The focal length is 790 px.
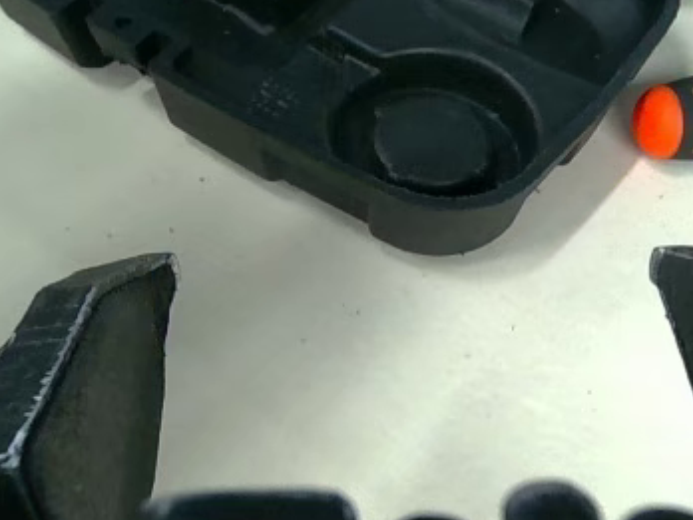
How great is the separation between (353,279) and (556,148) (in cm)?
7.0

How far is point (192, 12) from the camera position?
26.3 cm

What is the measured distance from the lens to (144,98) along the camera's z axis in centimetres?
26.3

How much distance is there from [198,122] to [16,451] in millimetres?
195

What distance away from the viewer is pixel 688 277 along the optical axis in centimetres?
9.4

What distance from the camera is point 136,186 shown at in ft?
0.798

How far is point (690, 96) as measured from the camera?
25.5 centimetres

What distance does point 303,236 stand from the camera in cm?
23.5

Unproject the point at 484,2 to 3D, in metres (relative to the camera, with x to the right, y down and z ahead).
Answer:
(0.048, -0.088, 0.268)

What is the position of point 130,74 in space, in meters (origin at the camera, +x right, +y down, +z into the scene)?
(-0.074, -0.064, 0.270)

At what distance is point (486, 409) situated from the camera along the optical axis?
0.207 m

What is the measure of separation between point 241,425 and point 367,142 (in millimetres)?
95

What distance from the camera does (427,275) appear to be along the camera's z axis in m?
0.229

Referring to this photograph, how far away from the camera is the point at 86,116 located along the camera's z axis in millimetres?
258

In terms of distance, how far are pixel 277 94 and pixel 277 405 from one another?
9.7cm

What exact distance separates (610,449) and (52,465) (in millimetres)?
171

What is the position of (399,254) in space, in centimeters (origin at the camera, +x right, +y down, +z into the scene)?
(1.6, -0.2, 23.3)

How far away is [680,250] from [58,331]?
73mm
